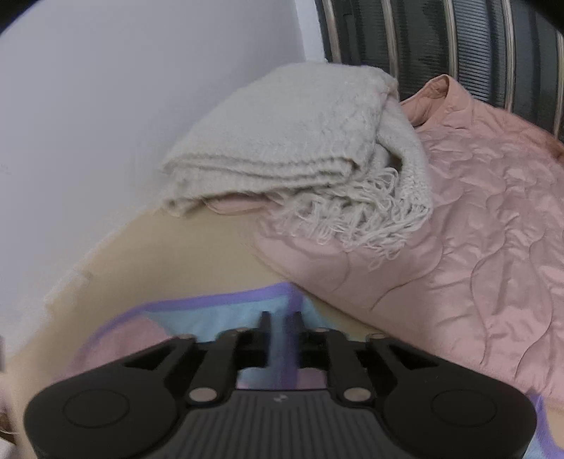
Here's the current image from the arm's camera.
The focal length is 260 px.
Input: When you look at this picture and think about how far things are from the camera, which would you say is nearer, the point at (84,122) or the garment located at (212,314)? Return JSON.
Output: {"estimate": "garment located at (212,314)"}
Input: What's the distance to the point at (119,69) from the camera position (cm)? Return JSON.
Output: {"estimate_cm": 24.9}
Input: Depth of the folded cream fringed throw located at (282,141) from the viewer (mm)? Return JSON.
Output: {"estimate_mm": 238}
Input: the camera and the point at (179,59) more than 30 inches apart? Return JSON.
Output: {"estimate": false}
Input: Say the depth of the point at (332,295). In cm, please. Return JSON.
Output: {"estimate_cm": 19.1}
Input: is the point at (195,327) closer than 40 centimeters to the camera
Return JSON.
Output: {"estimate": true}
